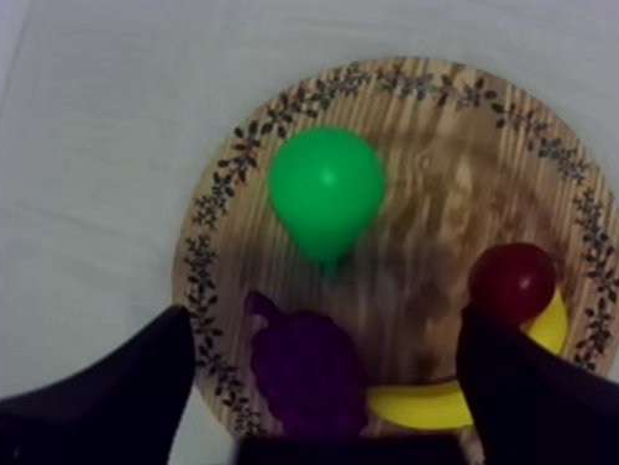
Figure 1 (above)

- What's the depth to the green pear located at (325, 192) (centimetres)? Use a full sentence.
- Along the camera's viewing axis, the green pear located at (325, 192) is 27.4 cm out.
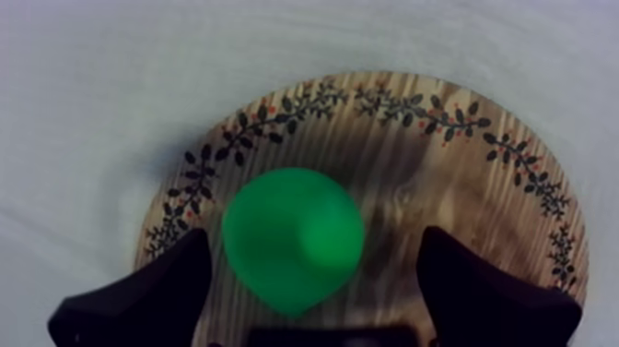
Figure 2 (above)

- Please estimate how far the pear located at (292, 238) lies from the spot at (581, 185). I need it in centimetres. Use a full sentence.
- From the pear located at (292, 238) to the spot at (581, 185) it is 21.1 cm.
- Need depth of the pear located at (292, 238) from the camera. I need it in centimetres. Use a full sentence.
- The picture puts the pear located at (292, 238) at a depth of 16.0 cm.
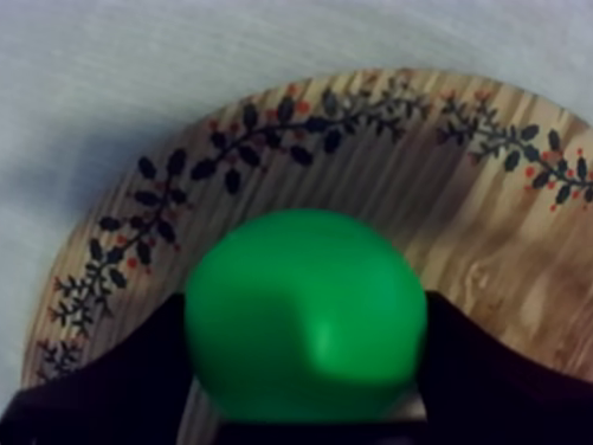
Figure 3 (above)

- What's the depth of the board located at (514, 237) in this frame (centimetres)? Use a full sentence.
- The board located at (514, 237) lies at roughly 16.2 cm from the camera.
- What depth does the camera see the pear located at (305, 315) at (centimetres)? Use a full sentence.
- The distance from the camera to the pear located at (305, 315) comes out to 10.5 cm.
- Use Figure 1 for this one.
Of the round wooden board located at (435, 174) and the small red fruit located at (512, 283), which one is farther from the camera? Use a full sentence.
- Of the small red fruit located at (512, 283) and the round wooden board located at (435, 174), the one with the larger depth is the round wooden board.
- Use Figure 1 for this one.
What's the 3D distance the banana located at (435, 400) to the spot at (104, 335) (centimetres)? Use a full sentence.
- The direct distance between the banana located at (435, 400) and the spot at (104, 335) works out to 26.1 cm.
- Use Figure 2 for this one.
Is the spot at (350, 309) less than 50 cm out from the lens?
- Yes
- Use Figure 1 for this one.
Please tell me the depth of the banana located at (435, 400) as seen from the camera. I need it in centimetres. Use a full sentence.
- The picture puts the banana located at (435, 400) at a depth of 29.8 cm.
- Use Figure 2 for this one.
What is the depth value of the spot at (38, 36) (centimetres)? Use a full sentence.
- The spot at (38, 36) appears at a camera distance of 21.4 cm.
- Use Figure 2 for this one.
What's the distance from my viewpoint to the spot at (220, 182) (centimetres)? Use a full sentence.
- The spot at (220, 182) appears at a camera distance of 20.8 cm.
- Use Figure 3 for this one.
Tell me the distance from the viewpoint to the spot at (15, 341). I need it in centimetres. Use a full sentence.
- The z-distance from the camera to the spot at (15, 341) is 17.0 cm.
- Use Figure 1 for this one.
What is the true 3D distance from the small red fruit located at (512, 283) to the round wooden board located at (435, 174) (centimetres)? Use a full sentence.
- A straight line from the small red fruit located at (512, 283) to the round wooden board located at (435, 174) would be 9.3 cm long.
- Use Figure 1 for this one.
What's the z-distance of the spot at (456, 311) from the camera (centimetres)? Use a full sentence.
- The distance from the camera to the spot at (456, 311) comes out to 31.6 cm.
